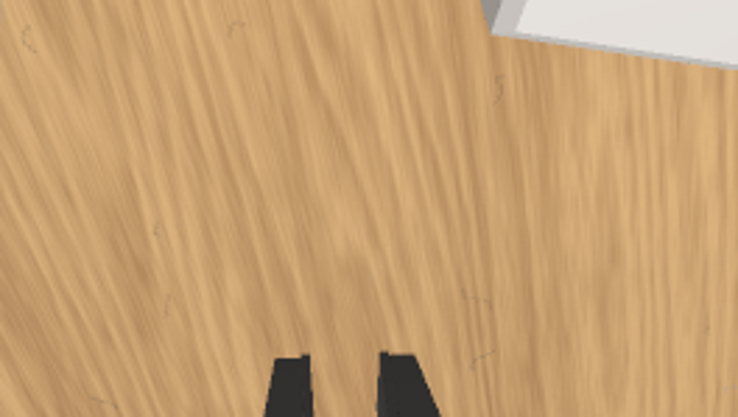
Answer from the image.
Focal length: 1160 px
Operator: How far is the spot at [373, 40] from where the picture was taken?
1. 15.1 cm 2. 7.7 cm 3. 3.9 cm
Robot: 1
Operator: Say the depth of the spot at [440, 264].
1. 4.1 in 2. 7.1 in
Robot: 2
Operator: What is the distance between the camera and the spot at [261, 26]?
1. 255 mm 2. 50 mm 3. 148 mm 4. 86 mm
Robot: 3
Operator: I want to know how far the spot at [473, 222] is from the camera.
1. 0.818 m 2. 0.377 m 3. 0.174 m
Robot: 3
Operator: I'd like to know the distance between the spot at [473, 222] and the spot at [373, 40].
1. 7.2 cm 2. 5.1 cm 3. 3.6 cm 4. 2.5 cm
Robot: 3
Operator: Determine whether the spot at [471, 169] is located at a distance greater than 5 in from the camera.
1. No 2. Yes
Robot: 2
